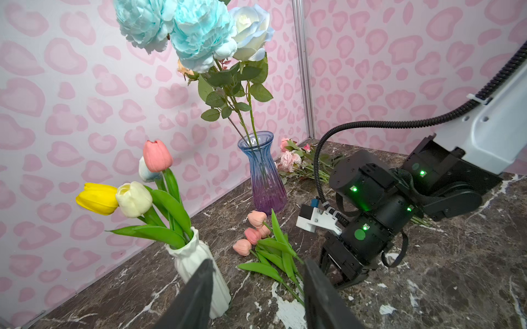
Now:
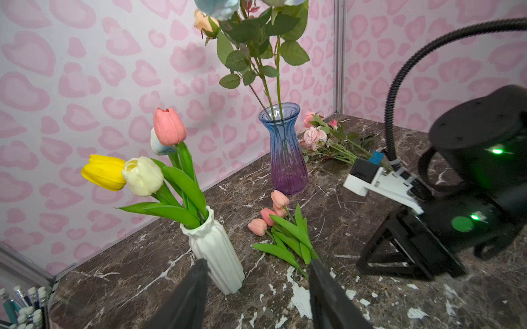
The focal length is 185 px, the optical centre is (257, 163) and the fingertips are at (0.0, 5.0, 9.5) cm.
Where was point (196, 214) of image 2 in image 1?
[181, 235]
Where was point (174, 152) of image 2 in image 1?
[160, 178]
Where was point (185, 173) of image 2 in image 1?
[171, 196]
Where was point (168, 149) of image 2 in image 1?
[155, 176]
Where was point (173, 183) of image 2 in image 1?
[160, 205]
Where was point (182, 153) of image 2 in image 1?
[168, 178]
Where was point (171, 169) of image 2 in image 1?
[159, 192]
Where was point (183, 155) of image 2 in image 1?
[169, 180]
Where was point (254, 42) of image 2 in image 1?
[228, 85]
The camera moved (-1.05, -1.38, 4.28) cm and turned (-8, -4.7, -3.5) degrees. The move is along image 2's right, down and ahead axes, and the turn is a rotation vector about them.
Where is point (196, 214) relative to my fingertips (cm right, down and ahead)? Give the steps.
Same point in image 1: (181, 235)
Lens distortion: small, but non-square pixels can throw off triangulation
Depth: about 27.6 cm
Right of the camera: about -9.2 cm
Down from the camera: about 7.1 cm
Offset = (right, down, depth) - fingertips = (-9.2, 7.1, 27.6) - (0.0, 5.0, 9.5) = (-9.2, 2.1, 18.1) cm
Would closing now pinch that exact spot? no
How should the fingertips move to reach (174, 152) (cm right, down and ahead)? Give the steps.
Same point in image 1: (160, 178)
Lens distortion: small
Corrected for the turn = (160, 178) rotated by (8, 4.7, 3.5) degrees = (179, 147)
Shift in x = 179 - 174 = 5 px, too small to triangulate
Depth: about 25.9 cm
Right of the camera = (x - centre x) * depth / focal length = (174 - 257) * 25.9 / 185 = -11.6 cm
Down from the camera = (y - centre y) * depth / focal length = (152 - 163) * 25.9 / 185 = -1.5 cm
Offset = (right, down, depth) - fingertips = (-11.6, -1.5, 25.9) - (0.0, 5.0, 9.5) = (-11.6, -6.5, 16.4) cm
Would closing now pinch that exact spot? no
